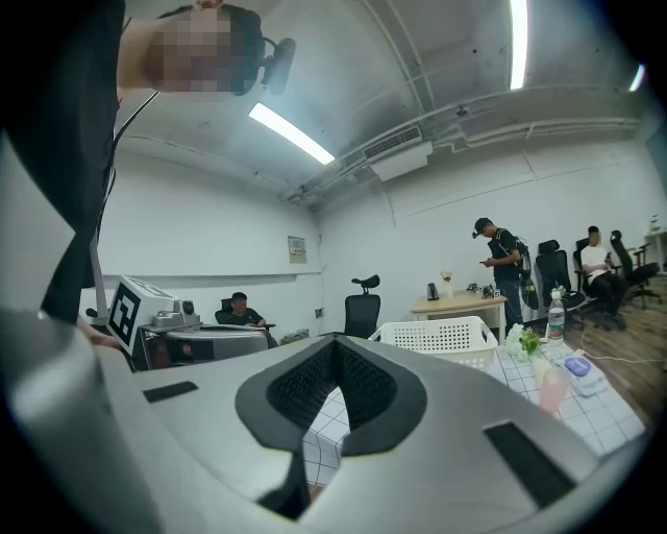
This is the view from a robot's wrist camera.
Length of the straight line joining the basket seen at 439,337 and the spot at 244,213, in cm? 294.1
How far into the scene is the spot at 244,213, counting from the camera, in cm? 239.5
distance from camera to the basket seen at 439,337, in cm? 49.2
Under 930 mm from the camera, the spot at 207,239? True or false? false
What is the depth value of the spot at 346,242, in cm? 336.2
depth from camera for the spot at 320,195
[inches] 138.2
